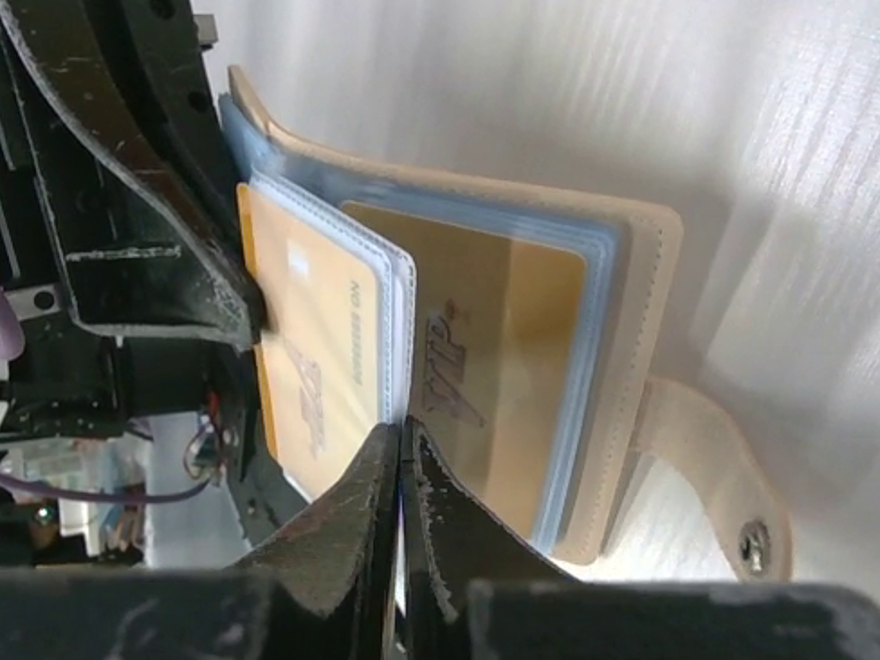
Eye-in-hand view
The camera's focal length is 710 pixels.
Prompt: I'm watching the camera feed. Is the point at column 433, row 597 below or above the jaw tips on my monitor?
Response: below

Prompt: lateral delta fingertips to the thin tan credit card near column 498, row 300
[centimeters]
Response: 1.9 centimeters to the right

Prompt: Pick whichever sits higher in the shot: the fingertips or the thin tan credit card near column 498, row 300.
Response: the thin tan credit card near column 498, row 300

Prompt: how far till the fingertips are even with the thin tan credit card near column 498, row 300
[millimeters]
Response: 15 millimeters

